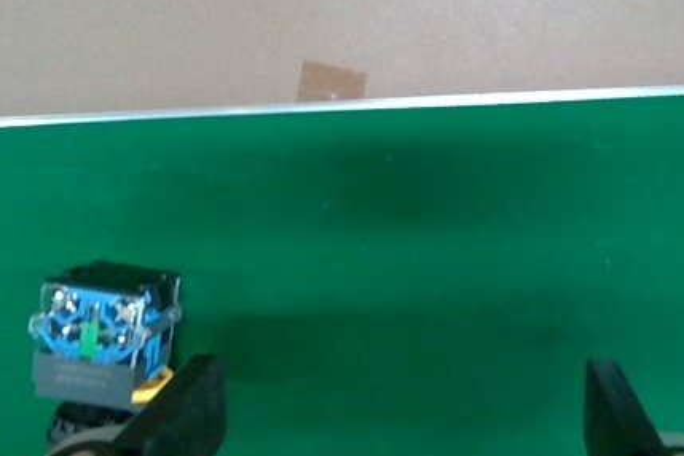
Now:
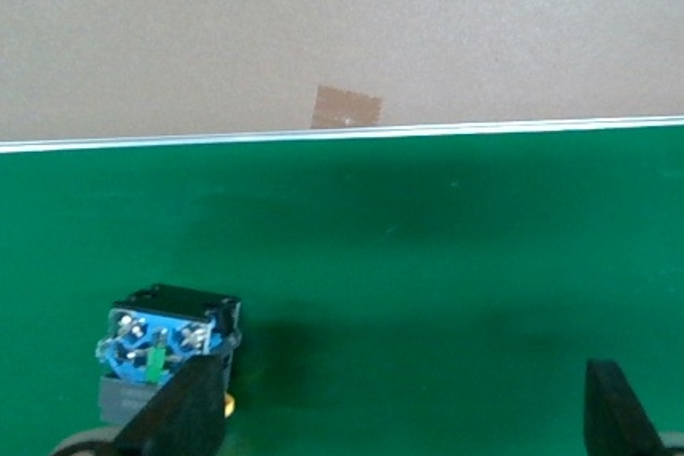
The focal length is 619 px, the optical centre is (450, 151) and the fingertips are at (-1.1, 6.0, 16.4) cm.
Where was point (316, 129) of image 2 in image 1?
[300, 105]
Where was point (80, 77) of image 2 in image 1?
[61, 53]
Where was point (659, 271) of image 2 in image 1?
[646, 248]
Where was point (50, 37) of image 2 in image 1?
[30, 13]
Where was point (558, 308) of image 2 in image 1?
[544, 290]
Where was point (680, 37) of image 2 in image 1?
[666, 9]
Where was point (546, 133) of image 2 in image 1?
[525, 105]
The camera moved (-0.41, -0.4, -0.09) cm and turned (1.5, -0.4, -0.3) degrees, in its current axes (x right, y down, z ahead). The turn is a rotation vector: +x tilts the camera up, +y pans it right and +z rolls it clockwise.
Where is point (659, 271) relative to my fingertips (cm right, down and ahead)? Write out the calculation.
In image 1: (646, 248)
Lens distortion: small
Corrected for the turn = (646, 248) rotated by (-1.5, 0.4, 0.3) degrees = (651, 266)
Shift in x = 651 - 659 = -8 px, too small to triangulate
Depth by eye ≈ 20.9 cm
Right of the camera = (x - centre x) · depth / focal length = (659 - 450) · 20.9 / 619 = 7.1 cm
Down from the camera = (y - centre y) · depth / focal length = (271 - 151) · 20.9 / 619 = 4.1 cm
Offset = (right, down, depth) - fingertips = (7.1, 4.1, 20.9) - (-1.1, 6.0, 16.4) = (8.2, -1.9, 4.5) cm
Between the fingers? no
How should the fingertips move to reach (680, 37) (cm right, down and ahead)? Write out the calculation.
In image 1: (666, 9)
Lens distortion: small, but the shift is too small to rely on once the turn is undone
Depth by eye ≈ 26.7 cm
Right of the camera = (x - centre x) · depth / focal length = (680 - 450) · 26.7 / 619 = 9.9 cm
Down from the camera = (y - centre y) · depth / focal length = (37 - 151) · 26.7 / 619 = -4.9 cm
Offset = (right, down, depth) - fingertips = (9.9, -4.9, 26.7) - (-1.1, 6.0, 16.4) = (11.0, -10.9, 10.3) cm
Between the fingers? no
